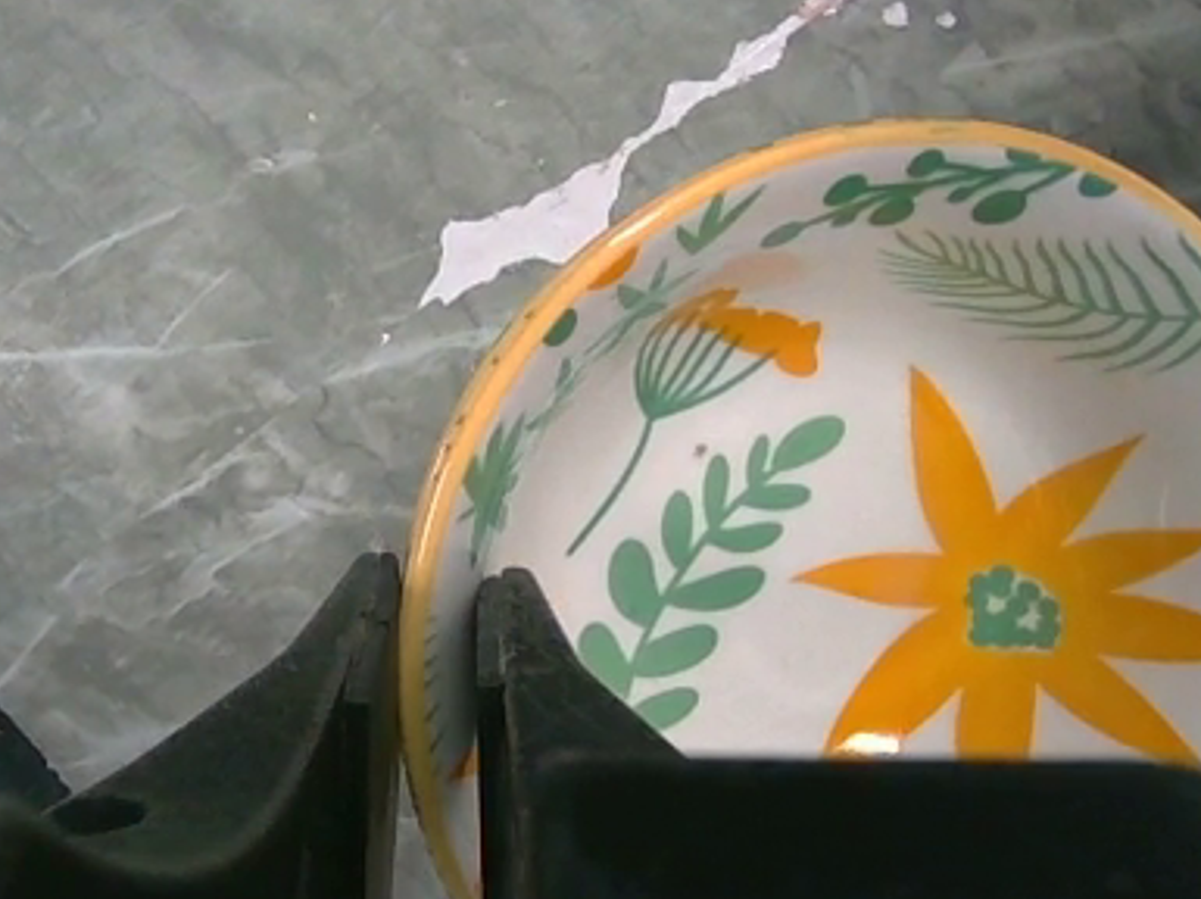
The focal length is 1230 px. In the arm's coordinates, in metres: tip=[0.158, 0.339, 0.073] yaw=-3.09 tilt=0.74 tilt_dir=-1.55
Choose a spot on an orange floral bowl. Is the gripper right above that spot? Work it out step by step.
Orange floral bowl: pixel (906, 444)
Where the gripper would land: (472, 576)
Offset right in the picture ≈ 0.065 m
Offset up in the picture ≈ 0.011 m
Picture right, in the arm's axes = (cos(yaw), sin(yaw)) = (cos(-3.09), sin(-3.09)) = (-0.999, -0.052)
Picture up, in the arm's axes = (-sin(yaw), cos(yaw)) = (0.052, -0.999)
Move = offset right × picture right + offset up × picture up = 0.065 × (-0.999, -0.052) + 0.011 × (0.052, -0.999) = (-0.064, -0.014) m
Goal = tip + move = (0.158, 0.339) + (-0.064, -0.014) = (0.094, 0.325) m
Length of the move = √((-0.064)² + (-0.014)²) = 0.066 m
Lined up (within 0.02 m)? 0.066 ≥ 0.02, so no
